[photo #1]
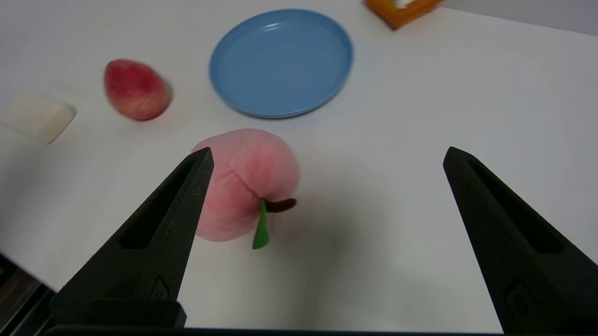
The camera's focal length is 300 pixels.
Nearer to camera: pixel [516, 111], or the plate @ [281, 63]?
Pixel [516, 111].
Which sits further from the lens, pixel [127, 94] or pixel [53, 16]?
I think pixel [53, 16].
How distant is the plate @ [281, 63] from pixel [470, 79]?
The distance is about 25.2 centimeters.
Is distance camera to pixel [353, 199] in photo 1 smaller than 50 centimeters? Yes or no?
yes
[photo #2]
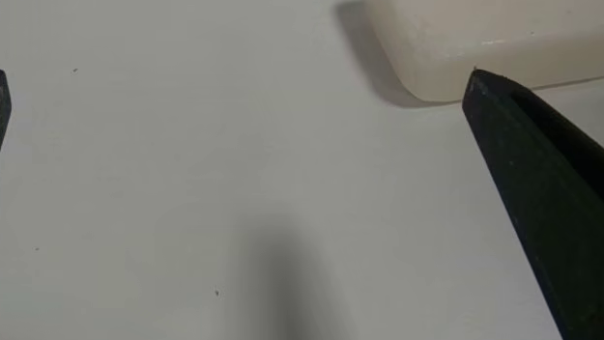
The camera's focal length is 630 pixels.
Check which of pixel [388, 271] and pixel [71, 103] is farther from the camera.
Pixel [71, 103] is further.
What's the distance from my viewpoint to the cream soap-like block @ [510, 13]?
The cream soap-like block @ [510, 13] sits about 22.1 centimeters away.
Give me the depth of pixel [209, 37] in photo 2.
Maybe 26.0 centimeters.
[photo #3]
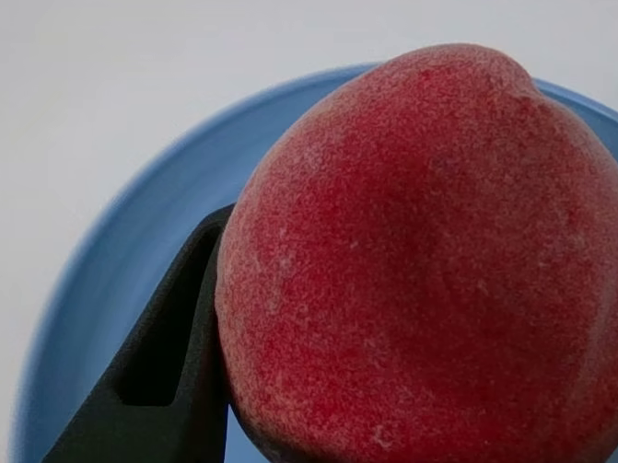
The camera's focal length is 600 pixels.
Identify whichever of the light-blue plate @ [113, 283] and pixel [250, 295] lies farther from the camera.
Farther: the light-blue plate @ [113, 283]
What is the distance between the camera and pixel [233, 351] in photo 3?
I'd estimate 8.2 centimeters.
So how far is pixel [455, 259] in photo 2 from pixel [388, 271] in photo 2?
It comes to 2.0 centimeters.
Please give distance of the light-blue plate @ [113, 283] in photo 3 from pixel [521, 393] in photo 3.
approx 13.5 centimeters
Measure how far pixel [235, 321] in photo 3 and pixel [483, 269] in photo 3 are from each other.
Roughly 3.4 centimeters in a straight line.
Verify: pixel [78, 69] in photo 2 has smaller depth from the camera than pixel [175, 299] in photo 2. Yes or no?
no
